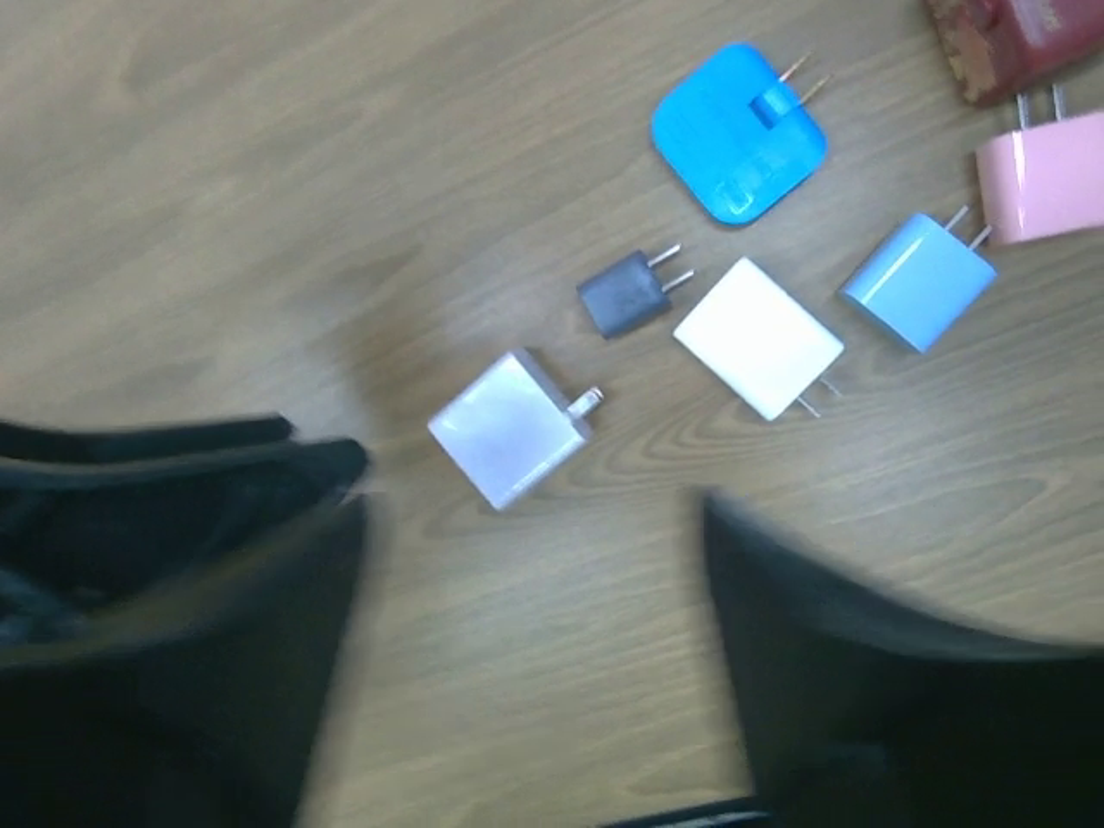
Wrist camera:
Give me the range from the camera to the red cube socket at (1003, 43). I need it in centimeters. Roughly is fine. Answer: around 24 centimeters
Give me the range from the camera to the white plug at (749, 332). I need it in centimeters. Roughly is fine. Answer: around 29 centimeters
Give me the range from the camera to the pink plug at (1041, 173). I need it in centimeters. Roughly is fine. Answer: around 26 centimeters
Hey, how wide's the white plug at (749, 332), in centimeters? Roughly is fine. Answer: around 6 centimeters
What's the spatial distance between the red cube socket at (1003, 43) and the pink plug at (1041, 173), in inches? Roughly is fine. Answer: around 2 inches
